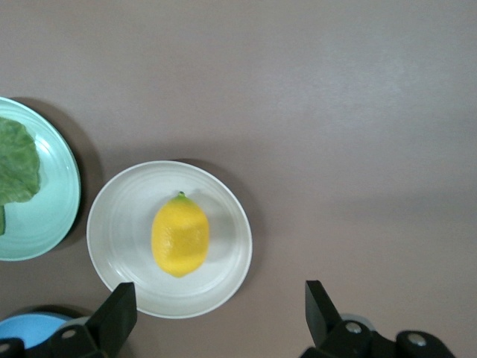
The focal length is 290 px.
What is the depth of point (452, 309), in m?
0.360
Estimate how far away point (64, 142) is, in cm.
33.8
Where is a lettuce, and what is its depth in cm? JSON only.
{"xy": [19, 156], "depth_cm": 34.6}
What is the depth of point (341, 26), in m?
0.310
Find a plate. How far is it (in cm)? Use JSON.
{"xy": [124, 208], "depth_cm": 35.5}
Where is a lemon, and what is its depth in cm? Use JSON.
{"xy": [179, 235], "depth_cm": 29.6}
